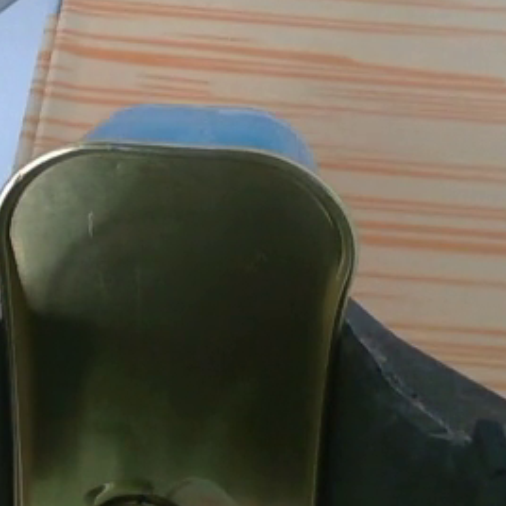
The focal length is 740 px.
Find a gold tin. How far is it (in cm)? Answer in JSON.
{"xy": [172, 280], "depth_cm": 10.9}
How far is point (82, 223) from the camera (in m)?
0.108
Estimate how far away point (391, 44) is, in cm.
23.6
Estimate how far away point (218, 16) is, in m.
0.240
